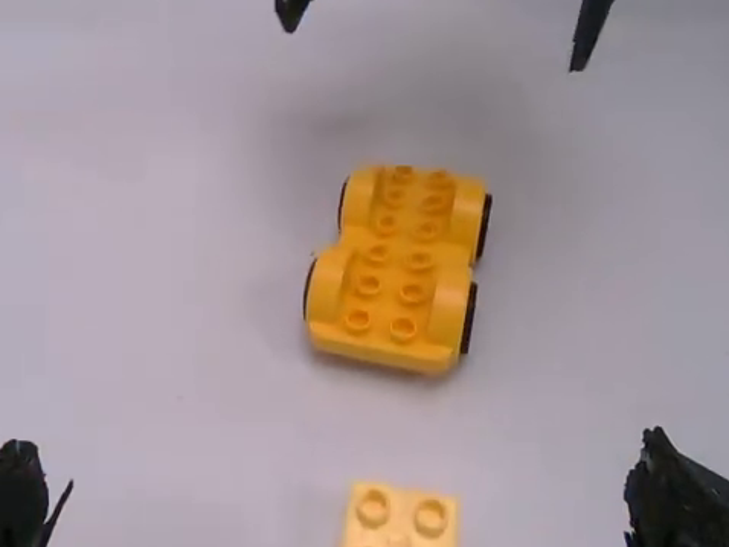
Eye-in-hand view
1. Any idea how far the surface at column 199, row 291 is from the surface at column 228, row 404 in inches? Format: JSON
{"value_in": 2.2}
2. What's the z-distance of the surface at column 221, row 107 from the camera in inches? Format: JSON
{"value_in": 13.0}
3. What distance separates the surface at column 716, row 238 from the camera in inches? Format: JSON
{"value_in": 10.2}
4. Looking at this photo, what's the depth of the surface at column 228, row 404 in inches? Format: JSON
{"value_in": 8.4}
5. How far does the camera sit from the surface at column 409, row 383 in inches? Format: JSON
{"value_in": 8.6}
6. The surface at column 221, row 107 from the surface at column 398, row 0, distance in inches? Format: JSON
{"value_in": 6.2}
